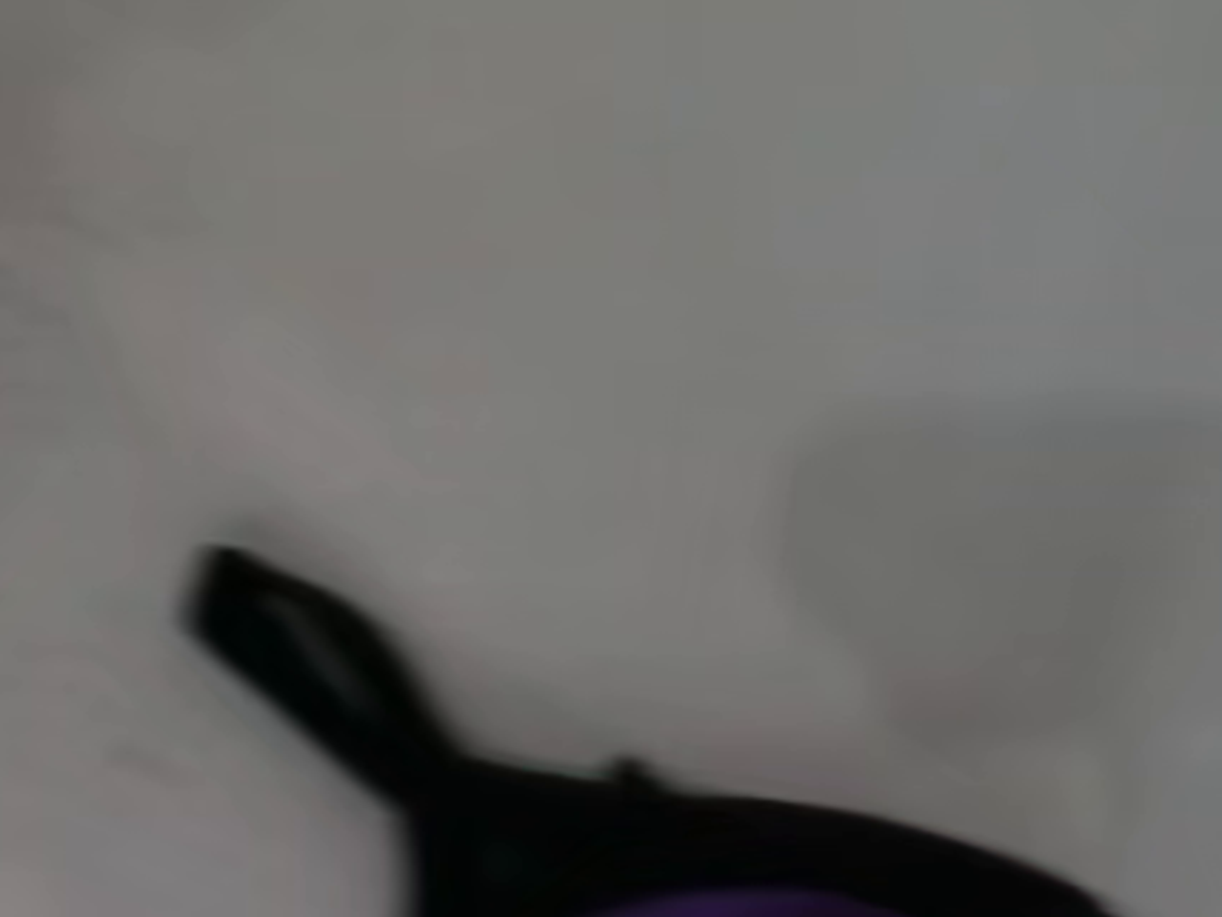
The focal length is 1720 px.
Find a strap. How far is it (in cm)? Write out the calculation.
Location: (292, 638)
Opposite edges: (204, 561), (448, 772)
Apparent size = sqrt((448 - 204)**2 + (772 - 561)**2) = 323 px
Physical size ~ 5.0 cm
Depth = focal length * physical size / apparent size = 1720 * 5.0 / 323 = 26.6 cm
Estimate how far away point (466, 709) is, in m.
0.28
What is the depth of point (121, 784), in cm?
26.1
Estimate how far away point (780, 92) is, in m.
0.31
